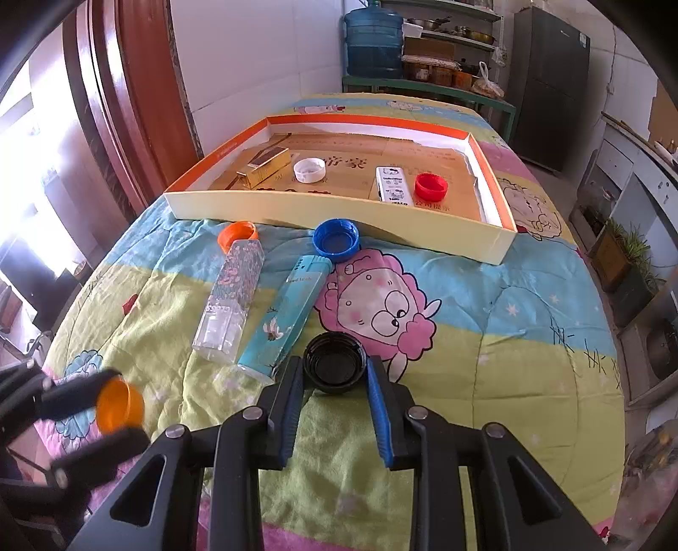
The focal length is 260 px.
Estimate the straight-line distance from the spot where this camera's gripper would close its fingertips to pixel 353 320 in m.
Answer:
0.030

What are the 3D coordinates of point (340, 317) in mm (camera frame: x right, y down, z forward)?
(2, 12, 148)

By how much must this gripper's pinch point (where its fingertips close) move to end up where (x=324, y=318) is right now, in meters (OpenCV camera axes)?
(-0.008, -0.024, 0.019)

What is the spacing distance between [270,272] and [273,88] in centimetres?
56.4

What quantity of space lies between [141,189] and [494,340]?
0.478 m

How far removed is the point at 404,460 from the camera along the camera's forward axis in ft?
0.212

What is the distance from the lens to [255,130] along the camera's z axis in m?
0.305

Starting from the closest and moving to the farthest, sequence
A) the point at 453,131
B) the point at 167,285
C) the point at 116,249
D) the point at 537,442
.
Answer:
the point at 537,442 < the point at 167,285 < the point at 116,249 < the point at 453,131

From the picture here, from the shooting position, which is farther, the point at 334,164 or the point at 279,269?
the point at 334,164

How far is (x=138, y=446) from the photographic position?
7.1cm

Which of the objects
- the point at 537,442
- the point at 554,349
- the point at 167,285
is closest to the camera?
the point at 537,442

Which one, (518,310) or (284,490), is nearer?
(284,490)

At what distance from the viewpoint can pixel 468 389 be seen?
0.383ft

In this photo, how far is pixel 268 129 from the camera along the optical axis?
333mm

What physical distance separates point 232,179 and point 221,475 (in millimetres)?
282

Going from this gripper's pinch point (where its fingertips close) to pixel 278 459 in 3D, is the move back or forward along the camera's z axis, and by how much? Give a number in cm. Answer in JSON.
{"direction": "back", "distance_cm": 6.4}

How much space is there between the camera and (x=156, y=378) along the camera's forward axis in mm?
126

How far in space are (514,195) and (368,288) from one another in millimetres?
225

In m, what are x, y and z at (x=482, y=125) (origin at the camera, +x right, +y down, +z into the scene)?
(0.329, -0.387, 0.424)

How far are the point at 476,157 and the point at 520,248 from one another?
0.134 metres

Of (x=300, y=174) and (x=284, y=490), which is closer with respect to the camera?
(x=284, y=490)

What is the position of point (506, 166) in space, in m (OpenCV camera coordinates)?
(0.242, -0.185, 0.279)

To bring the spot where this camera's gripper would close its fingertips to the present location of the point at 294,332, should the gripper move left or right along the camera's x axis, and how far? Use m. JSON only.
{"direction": "left", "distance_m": 0.023}

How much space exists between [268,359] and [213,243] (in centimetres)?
12.2

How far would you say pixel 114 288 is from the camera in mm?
170

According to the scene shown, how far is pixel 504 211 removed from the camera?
0.161 meters

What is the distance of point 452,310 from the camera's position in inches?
5.73
